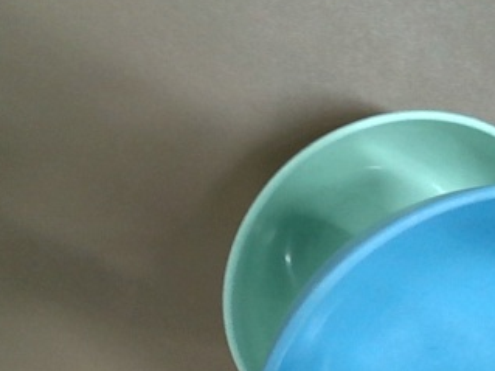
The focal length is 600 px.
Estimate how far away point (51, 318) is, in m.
0.257
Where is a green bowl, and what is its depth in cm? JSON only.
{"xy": [377, 165], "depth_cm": 23.9}
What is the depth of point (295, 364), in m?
0.166
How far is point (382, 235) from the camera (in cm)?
12.9
